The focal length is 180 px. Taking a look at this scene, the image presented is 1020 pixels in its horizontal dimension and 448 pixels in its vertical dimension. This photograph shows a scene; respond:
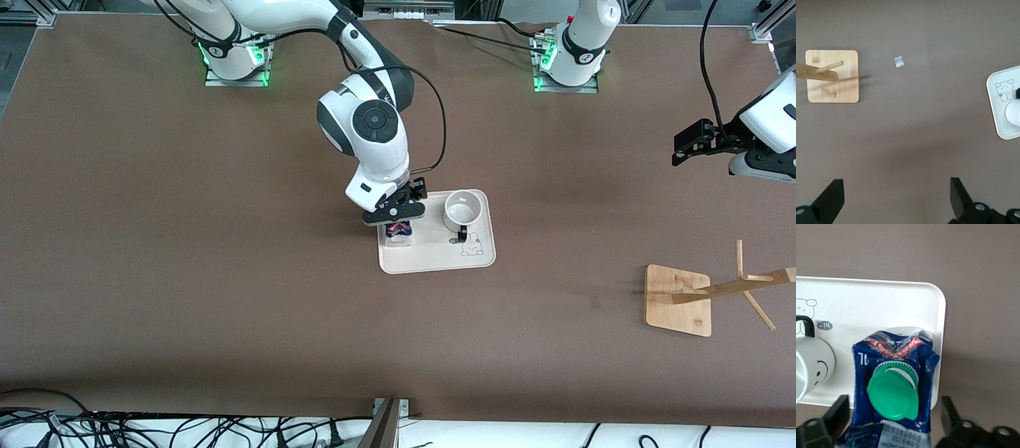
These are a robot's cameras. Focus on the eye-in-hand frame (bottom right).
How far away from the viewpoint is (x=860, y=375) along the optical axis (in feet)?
0.372

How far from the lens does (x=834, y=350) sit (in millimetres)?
315

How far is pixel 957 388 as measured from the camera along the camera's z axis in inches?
12.19

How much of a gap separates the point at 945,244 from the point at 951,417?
263 millimetres

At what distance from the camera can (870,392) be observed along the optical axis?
0.106 m

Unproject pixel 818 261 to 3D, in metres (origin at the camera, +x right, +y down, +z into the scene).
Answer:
(-0.151, -0.125, 0.303)

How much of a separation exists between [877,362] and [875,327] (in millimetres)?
199

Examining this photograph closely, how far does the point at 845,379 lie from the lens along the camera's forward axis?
319 mm

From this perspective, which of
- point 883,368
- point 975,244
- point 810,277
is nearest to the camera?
point 883,368

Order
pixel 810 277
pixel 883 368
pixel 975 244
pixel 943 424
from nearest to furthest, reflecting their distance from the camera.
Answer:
pixel 883 368 < pixel 943 424 < pixel 975 244 < pixel 810 277

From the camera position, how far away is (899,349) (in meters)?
0.130

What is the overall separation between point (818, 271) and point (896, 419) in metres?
0.294

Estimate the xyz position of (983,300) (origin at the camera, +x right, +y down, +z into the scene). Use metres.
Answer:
(0.123, -0.058, 0.291)

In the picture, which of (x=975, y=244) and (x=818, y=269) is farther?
(x=818, y=269)

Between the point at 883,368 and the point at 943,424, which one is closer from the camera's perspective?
the point at 883,368

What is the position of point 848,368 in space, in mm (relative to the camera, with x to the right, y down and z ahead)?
(-105, 57, 317)

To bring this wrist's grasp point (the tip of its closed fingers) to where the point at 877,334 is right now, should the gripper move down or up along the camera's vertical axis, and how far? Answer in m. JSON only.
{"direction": "up", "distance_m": 0.062}

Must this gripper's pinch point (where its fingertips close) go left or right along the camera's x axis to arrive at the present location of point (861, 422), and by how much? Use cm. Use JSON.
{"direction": "left", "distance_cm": 1.8}

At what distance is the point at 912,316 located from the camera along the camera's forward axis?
299 millimetres

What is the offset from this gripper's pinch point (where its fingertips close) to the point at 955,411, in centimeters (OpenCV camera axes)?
(4.3, -0.8, -3.9)

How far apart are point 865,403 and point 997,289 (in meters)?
0.271

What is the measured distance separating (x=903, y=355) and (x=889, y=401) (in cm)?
3.2

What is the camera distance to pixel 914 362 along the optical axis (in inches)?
4.61

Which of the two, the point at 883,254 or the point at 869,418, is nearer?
the point at 869,418

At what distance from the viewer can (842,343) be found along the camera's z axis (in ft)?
1.026

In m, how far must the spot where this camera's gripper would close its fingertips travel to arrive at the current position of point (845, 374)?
0.184

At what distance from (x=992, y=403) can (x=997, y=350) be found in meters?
0.094
